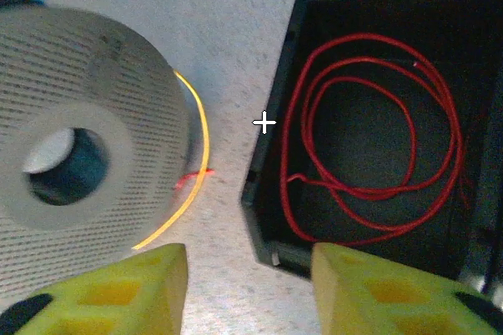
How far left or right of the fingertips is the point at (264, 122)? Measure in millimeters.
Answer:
Right by 10mm
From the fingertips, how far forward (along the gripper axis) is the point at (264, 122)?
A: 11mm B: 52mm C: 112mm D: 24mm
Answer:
C: 112mm
